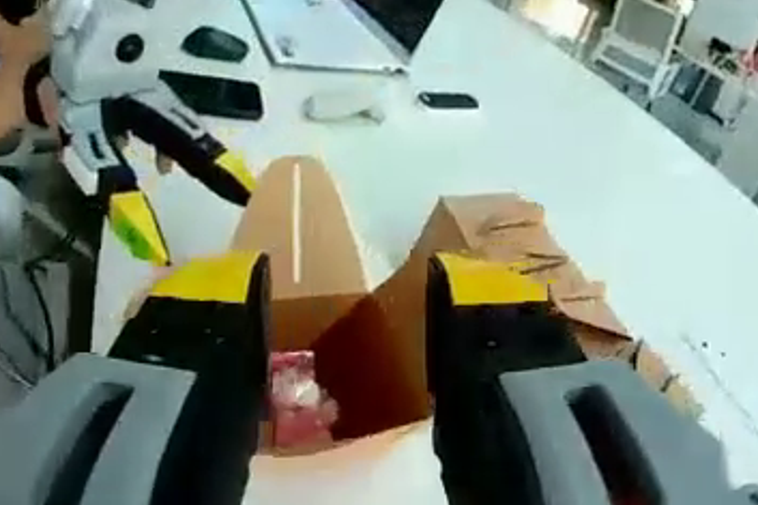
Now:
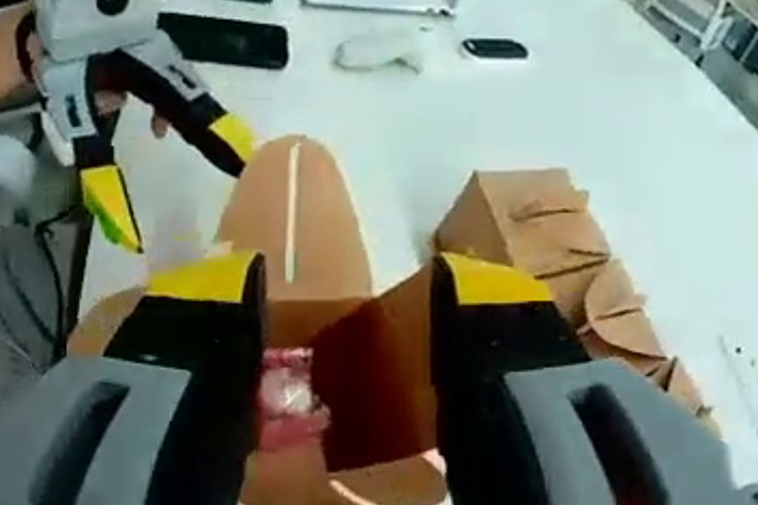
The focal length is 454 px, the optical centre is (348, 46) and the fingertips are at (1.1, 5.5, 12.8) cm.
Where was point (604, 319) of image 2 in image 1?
[567, 301]
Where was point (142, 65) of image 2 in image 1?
[148, 109]
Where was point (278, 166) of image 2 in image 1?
[282, 182]
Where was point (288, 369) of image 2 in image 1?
[295, 368]
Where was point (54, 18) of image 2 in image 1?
[76, 63]
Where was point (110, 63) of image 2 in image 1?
[118, 107]
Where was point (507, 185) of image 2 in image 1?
[471, 206]
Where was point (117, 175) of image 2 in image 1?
[142, 199]
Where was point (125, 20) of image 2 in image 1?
[139, 68]
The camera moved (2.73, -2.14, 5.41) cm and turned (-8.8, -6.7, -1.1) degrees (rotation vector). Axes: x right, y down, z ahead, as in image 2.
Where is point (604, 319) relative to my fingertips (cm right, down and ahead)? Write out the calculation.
Same point in image 1: (567, 301)
Lens distortion: too large to triangulate
Depth by eye: about 19.6 cm
Right of the camera: about 14.8 cm
Down from the camera: about 15.8 cm
From the fingertips = (right, down, depth) - fingertips = (14.8, 15.8, 19.6) - (1.1, 5.5, 12.8) = (13.7, 10.3, 6.8) cm
Would closing now pinch that exact spot? no
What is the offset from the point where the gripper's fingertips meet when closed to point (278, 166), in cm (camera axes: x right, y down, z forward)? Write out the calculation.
Same point in image 1: (282, 182)
Lens distortion: small
Corrected for the turn = (282, 182) rotated by (8.8, 6.7, 1.1) degrees = (335, 107)
Shift in y = 107 - 166 = -59 px
Pixels from centre = 107 - 46 = 61 px
Depth = (focal length * move down - pixels from centre * move ahead) / shift = (454 * (-2.14) - 61 * 5.41) / (-59) = (-971.56 - 330.01) / (-59) = -1301.57 / (-59) = 22.1 cm
Right of the camera: about -3.5 cm
Down from the camera: about 6.0 cm
From the fingertips = (right, down, depth) - fingertips = (-3.5, 6.0, 22.1) - (1.1, 5.5, 12.8) = (-4.6, 0.5, 9.3) cm
Would closing now pinch that exact spot? no
